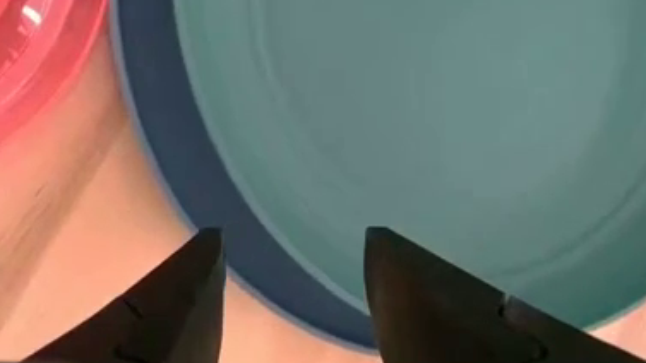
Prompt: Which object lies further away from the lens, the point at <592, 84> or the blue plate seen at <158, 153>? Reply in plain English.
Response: I'd go with the point at <592, 84>.

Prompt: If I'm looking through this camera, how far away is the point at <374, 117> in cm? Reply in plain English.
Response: Roughly 21.1 centimetres from the viewpoint.

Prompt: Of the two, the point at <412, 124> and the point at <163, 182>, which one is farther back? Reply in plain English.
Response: the point at <412, 124>

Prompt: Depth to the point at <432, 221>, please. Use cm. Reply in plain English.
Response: 22.2 centimetres, roughly.

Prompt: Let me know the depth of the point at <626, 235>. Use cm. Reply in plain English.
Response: Depth: 23.9 centimetres.

